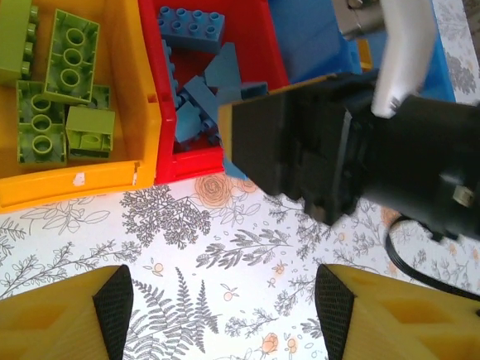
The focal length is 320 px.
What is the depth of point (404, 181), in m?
0.138
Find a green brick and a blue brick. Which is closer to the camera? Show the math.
Green brick: pixel (17, 21), depth ~ 23.4 cm
Blue brick: pixel (195, 31), depth ~ 29.0 cm
Depths: 23.4 < 29.0
Closer to the camera: green brick
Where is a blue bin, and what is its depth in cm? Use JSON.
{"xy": [315, 50], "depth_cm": 31.6}
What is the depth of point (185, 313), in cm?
28.1
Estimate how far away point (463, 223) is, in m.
0.126
